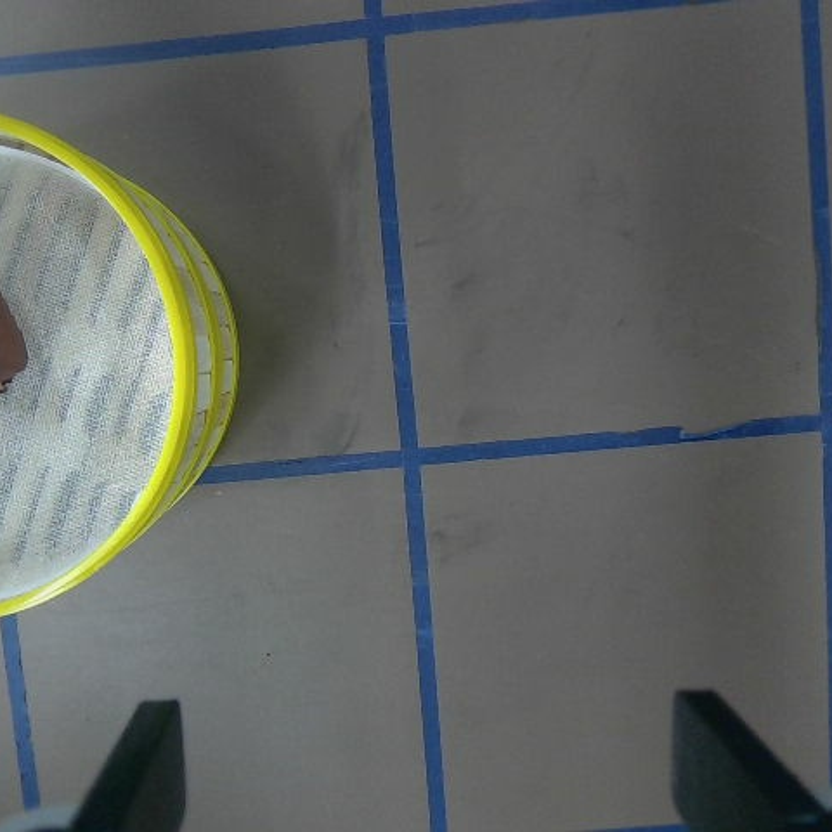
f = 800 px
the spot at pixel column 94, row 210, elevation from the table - 8.8 cm
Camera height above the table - 45.4 cm
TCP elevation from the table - 30.0 cm
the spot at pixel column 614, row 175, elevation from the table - 0.0 cm
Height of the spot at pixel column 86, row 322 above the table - 8.7 cm
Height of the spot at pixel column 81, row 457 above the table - 8.7 cm
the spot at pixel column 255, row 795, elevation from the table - 0.0 cm
